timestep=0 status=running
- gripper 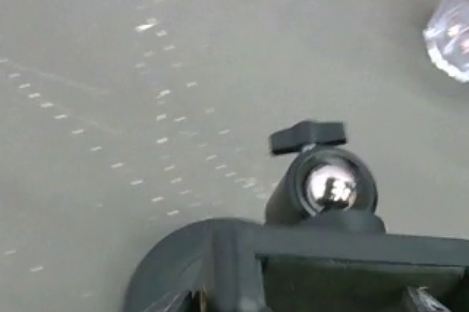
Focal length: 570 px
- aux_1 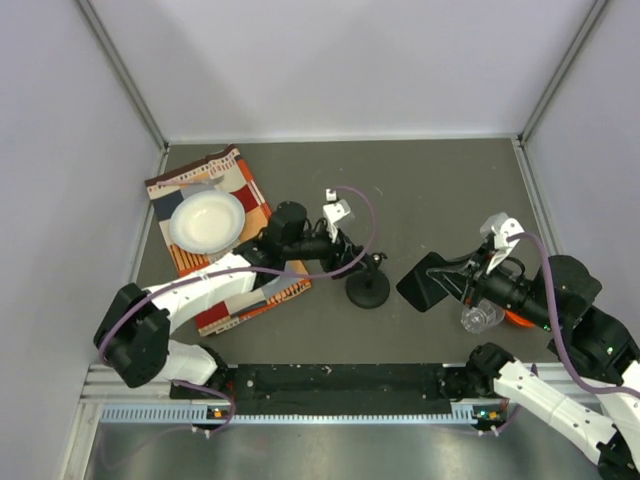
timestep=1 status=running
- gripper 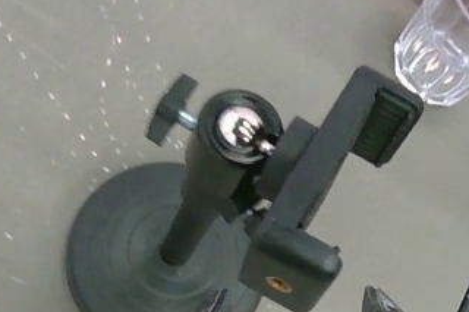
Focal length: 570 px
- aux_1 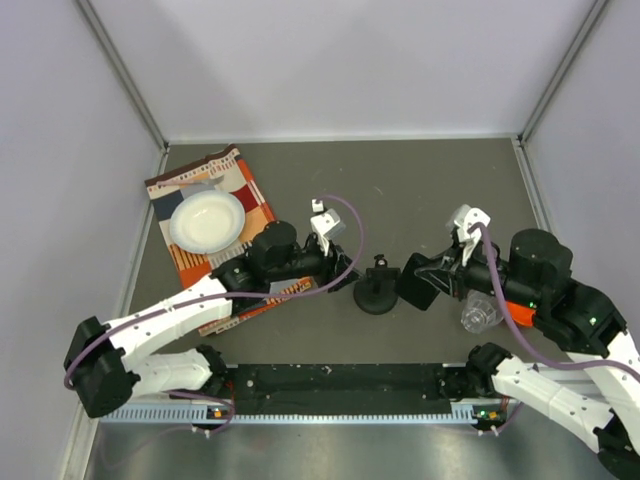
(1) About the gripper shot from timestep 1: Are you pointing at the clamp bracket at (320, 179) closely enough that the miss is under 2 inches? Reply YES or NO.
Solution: YES
